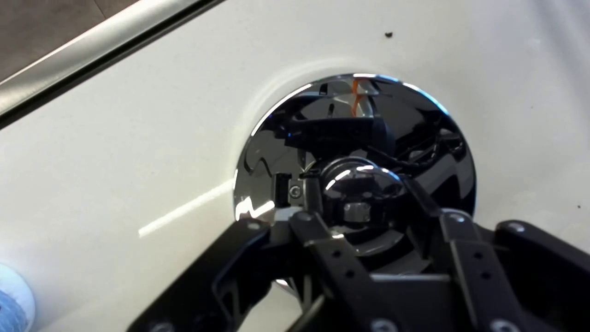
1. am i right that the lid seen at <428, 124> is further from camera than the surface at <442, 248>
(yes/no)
yes
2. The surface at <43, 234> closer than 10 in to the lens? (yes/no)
yes
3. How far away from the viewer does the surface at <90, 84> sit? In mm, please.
approximately 180 mm
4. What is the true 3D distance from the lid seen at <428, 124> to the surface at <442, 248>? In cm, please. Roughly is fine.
approximately 9 cm
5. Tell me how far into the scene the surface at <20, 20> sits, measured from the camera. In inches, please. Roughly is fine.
approximately 30 in
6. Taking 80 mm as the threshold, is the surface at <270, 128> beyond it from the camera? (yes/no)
yes
